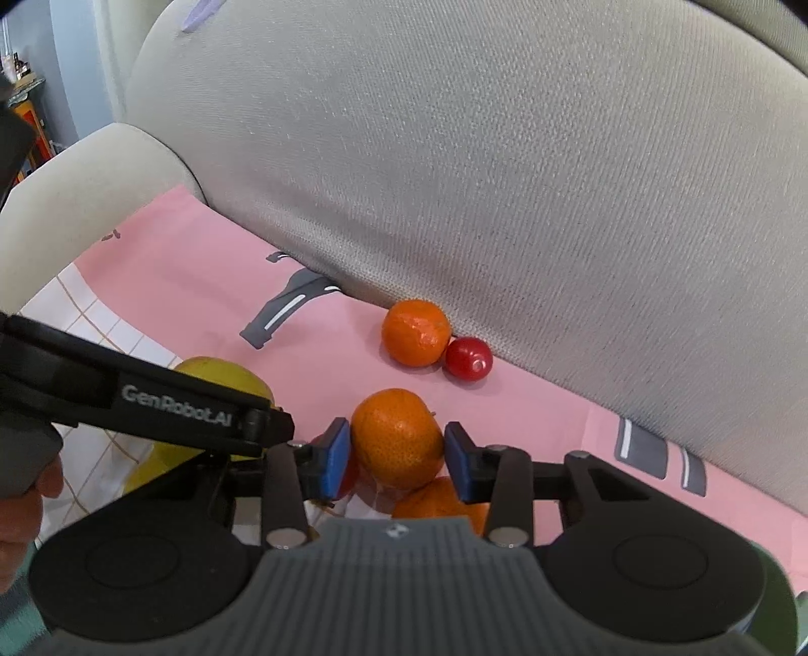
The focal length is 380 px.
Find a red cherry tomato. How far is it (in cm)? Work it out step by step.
Pixel: (469, 361)
Edges: (445, 359), (493, 359)
Apparent size = 493 - 445 = 48 px
True size ≈ 2.9 cm
Distance = focal length × true size / apparent size = 380 × 2.9 / 48 = 23.0 cm
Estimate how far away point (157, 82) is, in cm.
29.6
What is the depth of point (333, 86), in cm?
21.8
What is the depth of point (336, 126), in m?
0.230
